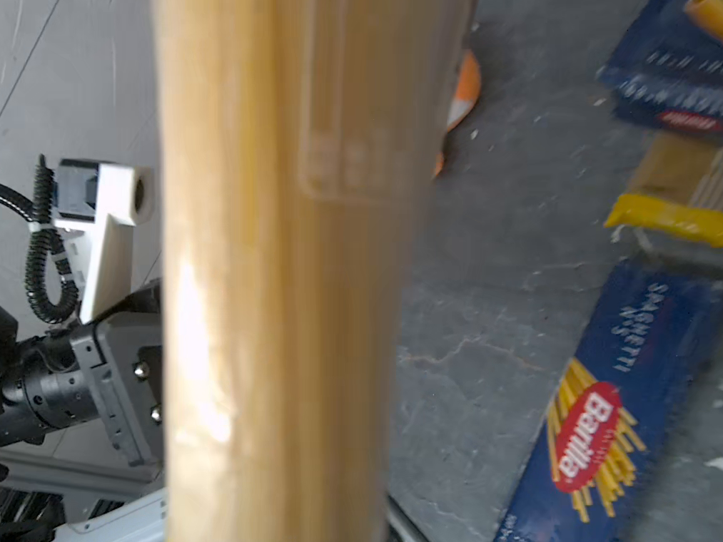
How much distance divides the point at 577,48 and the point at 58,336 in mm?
583

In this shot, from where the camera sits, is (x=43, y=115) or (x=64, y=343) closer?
(x=64, y=343)

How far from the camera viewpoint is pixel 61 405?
0.24 meters

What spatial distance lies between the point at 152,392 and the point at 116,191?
0.10 meters

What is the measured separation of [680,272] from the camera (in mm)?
443

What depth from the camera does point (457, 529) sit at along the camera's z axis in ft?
1.53

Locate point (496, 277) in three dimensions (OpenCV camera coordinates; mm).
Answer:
(133, 5, 534)

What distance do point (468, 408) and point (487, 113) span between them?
0.33m

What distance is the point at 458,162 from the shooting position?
0.62 meters

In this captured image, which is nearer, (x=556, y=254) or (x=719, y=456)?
(x=719, y=456)

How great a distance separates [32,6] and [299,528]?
0.60 meters

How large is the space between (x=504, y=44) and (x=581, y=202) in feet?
0.80

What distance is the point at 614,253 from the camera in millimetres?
477

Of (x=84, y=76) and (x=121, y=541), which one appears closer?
(x=121, y=541)

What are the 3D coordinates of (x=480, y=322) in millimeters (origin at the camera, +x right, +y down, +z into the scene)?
(115, 49, 526)

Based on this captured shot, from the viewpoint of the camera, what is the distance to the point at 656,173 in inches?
17.74

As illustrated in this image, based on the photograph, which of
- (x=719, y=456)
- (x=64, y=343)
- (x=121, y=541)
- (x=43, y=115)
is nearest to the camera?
(x=64, y=343)

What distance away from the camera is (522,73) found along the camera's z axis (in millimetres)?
606

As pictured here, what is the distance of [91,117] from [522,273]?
0.51m

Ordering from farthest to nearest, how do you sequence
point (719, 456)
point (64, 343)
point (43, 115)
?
point (43, 115)
point (719, 456)
point (64, 343)

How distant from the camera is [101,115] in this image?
1.756ft

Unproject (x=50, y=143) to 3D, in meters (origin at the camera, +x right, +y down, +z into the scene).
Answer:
(-0.370, -0.143, 0.508)

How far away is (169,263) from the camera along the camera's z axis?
0.06 metres
